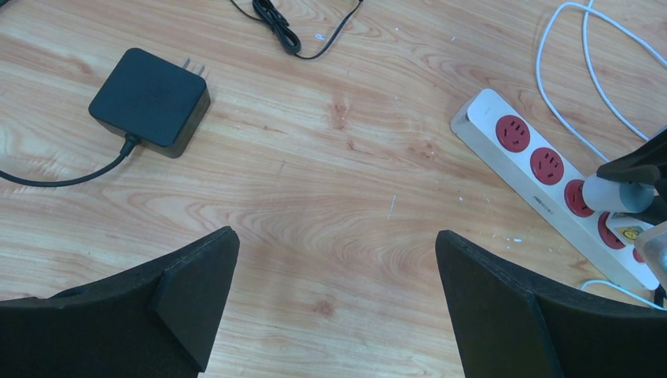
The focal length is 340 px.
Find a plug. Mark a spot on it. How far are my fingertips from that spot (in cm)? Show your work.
Where the fingertips would meet: pixel (337, 234), depth ≈ 14.9 cm
Plug: pixel (151, 101), depth ≈ 24.4 cm
Ahead = object depth - fingertip depth = 24.4 - 14.9 = 9.5 cm
Right of the fingertips ≈ -13.6 cm
Down from the fingertips ≈ -8.4 cm
Straight-line distance = √(ahead² + right² + down²) = √(9.5² + (-13.6)² + (-8.4)²) = 18.6 cm
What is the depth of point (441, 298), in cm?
29.7
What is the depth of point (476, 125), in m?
0.308
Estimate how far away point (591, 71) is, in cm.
39.7
